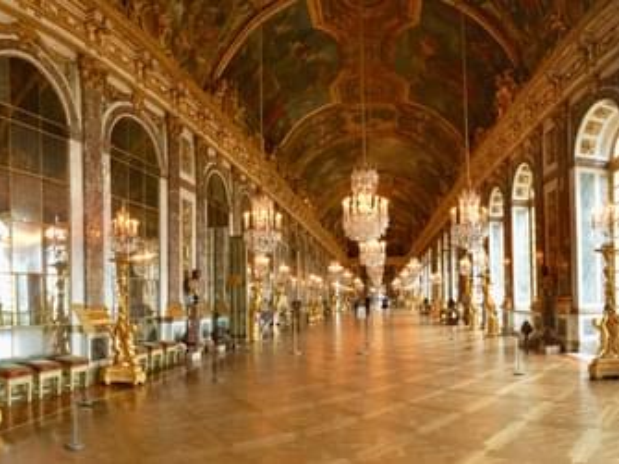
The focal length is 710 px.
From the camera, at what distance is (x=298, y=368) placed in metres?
13.8

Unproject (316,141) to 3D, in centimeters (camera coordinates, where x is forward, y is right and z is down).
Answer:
(3611, 42, -457)

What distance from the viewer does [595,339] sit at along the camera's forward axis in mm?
15393

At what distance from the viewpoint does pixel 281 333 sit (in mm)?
26320

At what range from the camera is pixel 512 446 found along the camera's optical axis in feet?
21.5

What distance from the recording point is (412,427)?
7.59 metres

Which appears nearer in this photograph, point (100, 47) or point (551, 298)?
point (100, 47)

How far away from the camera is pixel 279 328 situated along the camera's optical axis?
95.5 feet

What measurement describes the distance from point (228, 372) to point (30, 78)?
6.05 meters

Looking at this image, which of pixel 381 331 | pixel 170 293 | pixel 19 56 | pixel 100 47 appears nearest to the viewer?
pixel 19 56

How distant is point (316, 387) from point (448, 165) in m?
27.4

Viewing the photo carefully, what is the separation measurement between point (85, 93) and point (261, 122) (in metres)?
15.0

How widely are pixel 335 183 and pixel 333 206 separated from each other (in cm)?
794

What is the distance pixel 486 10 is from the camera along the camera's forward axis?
19202 mm

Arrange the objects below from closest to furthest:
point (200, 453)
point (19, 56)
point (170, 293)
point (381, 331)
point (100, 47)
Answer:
point (200, 453) < point (19, 56) < point (100, 47) < point (170, 293) < point (381, 331)

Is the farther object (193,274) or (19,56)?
(193,274)

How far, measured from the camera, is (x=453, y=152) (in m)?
33.6

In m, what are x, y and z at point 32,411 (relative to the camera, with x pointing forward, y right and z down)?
(9.34, -3.47, 2.26)

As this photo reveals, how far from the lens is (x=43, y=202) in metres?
11.7

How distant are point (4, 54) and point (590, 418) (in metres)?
9.38

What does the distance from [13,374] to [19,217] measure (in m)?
2.56

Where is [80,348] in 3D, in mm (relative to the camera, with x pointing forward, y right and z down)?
(12242, -3776, 1935)
